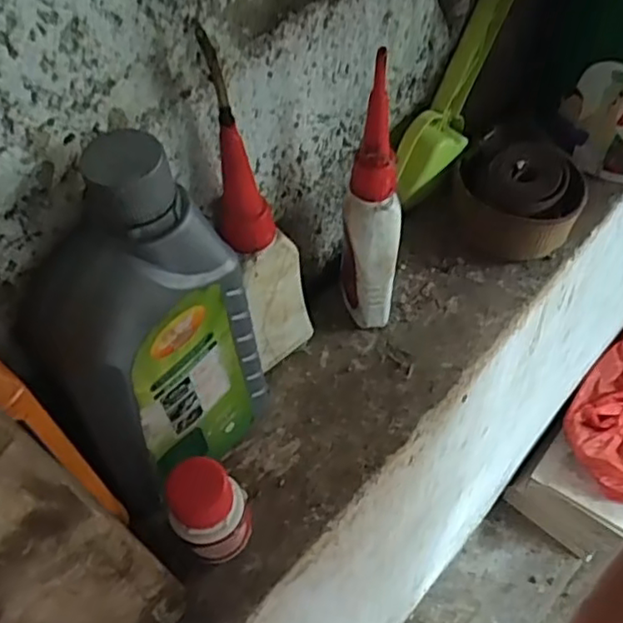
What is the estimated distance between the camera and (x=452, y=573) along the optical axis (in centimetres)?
123.9

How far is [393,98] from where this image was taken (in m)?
0.474

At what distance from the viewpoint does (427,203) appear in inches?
20.86

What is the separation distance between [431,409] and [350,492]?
0.081 meters

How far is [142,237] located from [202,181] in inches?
3.51

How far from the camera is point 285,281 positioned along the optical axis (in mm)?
409

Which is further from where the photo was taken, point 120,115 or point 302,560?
point 302,560

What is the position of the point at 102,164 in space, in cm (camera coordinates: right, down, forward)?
(-8.0, -5.5, 26.6)

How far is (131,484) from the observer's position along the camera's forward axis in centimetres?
35.5

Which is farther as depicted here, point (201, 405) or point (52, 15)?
point (201, 405)

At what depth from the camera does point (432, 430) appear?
447 millimetres

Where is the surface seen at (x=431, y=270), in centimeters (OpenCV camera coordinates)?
(9.2, -3.0, 50.9)

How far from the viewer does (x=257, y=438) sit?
426mm

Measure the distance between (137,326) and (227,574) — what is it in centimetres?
17.1

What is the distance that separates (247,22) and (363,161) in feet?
0.304

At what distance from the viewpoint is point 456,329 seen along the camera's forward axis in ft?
1.565

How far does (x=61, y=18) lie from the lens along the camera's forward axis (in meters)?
0.254

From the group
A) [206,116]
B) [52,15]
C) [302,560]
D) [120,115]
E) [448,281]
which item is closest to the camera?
[52,15]

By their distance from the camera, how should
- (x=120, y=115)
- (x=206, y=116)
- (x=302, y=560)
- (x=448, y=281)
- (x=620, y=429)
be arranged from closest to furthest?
(x=120, y=115)
(x=206, y=116)
(x=302, y=560)
(x=448, y=281)
(x=620, y=429)

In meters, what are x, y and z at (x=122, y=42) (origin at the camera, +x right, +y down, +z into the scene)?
(-0.074, -0.105, 0.279)

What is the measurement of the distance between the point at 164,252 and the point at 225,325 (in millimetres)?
60

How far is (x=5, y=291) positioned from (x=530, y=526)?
1.226m
